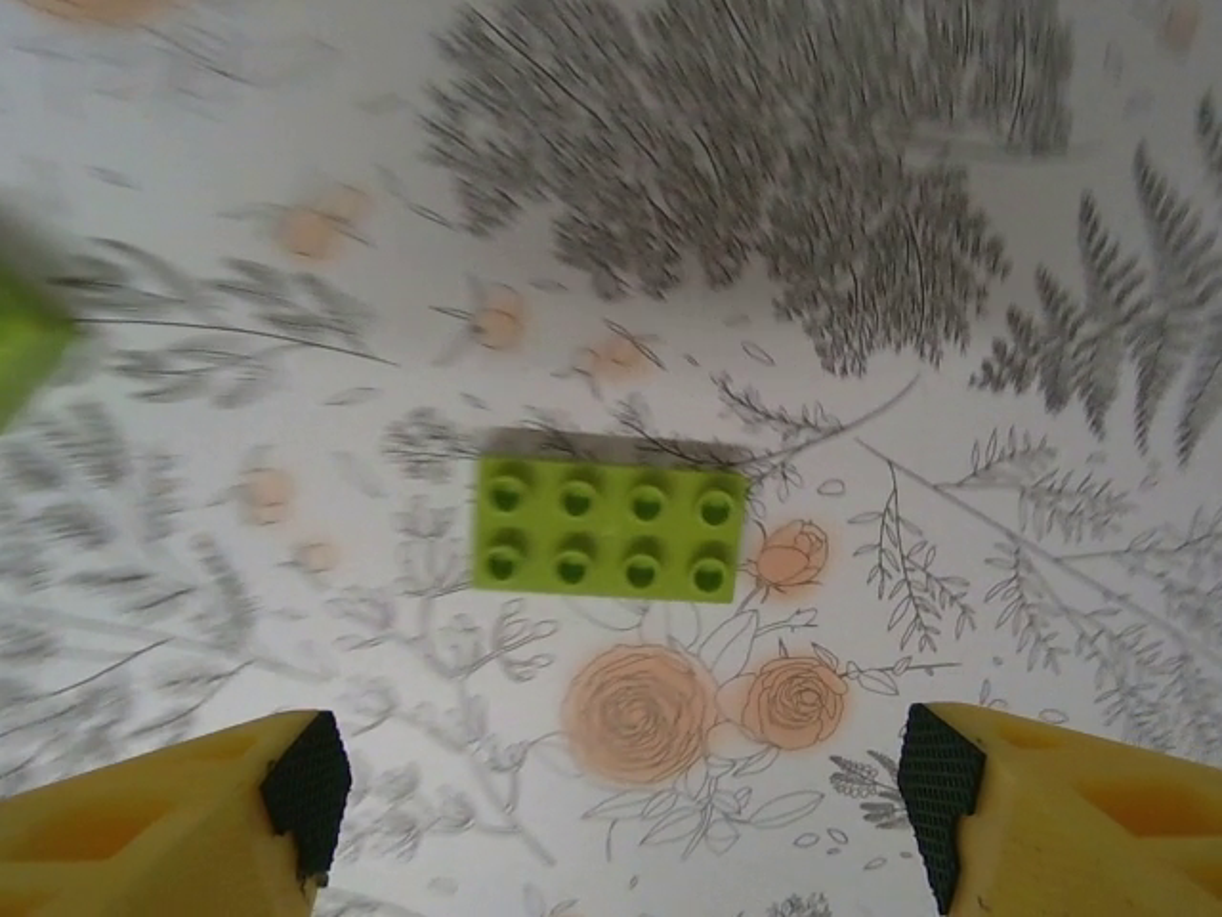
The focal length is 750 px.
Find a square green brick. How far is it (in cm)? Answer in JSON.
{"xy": [29, 335], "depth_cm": 15.4}
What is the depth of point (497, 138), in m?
0.171
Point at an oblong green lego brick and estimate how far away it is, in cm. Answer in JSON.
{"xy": [611, 539], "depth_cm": 17.4}
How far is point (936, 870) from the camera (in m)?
0.086
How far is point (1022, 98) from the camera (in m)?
0.180
